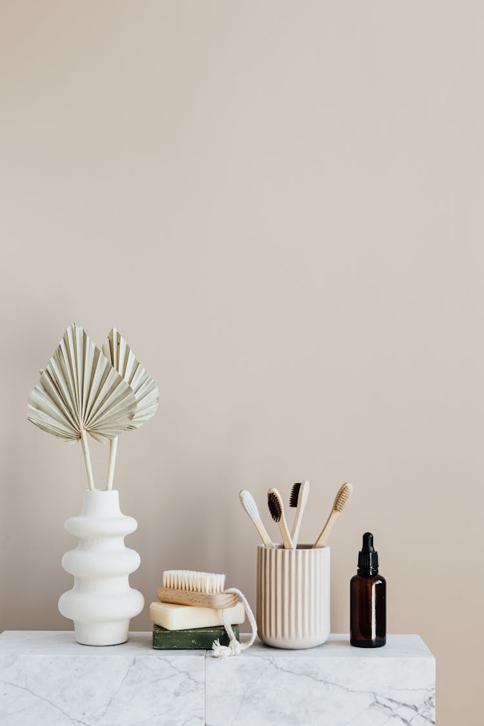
Give me the width of the white ceramic vase near (100,572), please.
A) 7.5 centimeters
B) 4.2 centimeters
C) 2.4 centimeters
=> A
How far does the amber glass dropper bottle near (367,600) extend at its longest?
A) 2.8 centimeters
B) 5.8 centimeters
C) 12.1 centimeters
=> C
Would the ribbed ceramic toothbrush holder near (293,596) go between two walls 6 centimeters apart?
A) Yes
B) No
=> B
Give an estimate of the overall length of the white ceramic vase near (100,572).
A) 16.3 centimeters
B) 34.6 centimeters
=> A
How wide does the hand have to open to take the amber glass dropper bottle near (367,600)?
A) 1.2 centimeters
B) 3.7 centimeters
C) 2.1 centimeters
=> B
Please check if the bamboo toothbrush near (301,504)'s width goes beyond 3.6 centimeters.
A) Yes
B) No
=> B
Looking at the picture, what's the actual width of the white rope loop near (232,639)?
A) 3.4 centimeters
B) 7.4 centimeters
C) 1.6 centimeters
=> A
